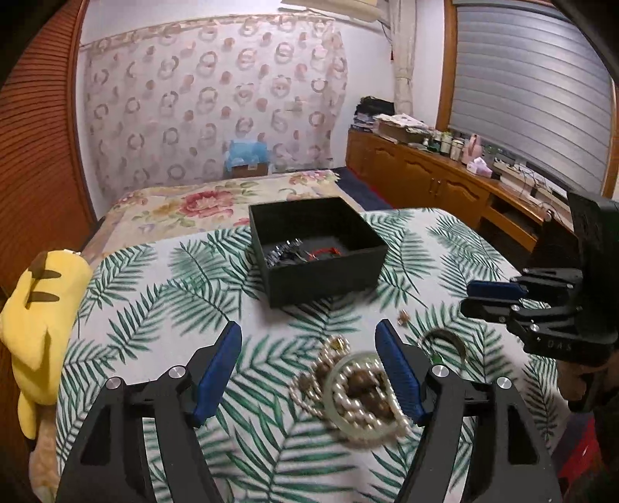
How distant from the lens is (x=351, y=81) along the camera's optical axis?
1735 mm

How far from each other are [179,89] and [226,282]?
196.9 centimetres

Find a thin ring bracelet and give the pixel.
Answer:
[441, 341]

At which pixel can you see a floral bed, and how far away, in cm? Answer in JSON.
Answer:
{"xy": [217, 201], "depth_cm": 107.3}

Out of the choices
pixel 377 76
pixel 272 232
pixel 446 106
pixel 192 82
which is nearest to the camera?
pixel 272 232

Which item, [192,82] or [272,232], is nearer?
[272,232]

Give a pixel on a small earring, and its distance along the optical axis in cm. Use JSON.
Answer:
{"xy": [403, 318], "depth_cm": 22.9}

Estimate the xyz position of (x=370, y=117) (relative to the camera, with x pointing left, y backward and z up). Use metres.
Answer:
(-0.550, -1.813, 1.316)

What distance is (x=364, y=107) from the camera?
1.828m

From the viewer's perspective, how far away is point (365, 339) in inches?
8.47

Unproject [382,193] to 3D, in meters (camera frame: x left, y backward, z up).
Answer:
(-0.609, -1.870, 0.584)

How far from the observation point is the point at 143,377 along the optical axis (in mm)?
159

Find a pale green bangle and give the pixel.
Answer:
[356, 391]

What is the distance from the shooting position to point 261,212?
0.298 meters

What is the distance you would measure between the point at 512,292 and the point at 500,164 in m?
1.688

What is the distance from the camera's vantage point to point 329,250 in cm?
31.5

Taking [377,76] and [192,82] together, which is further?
[377,76]

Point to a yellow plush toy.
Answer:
[39,341]

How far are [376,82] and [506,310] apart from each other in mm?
2509

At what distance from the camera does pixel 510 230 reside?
91.4 cm

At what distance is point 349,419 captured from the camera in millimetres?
144

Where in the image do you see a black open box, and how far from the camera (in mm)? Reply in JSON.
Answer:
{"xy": [317, 248], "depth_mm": 321}

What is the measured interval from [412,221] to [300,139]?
1877 millimetres
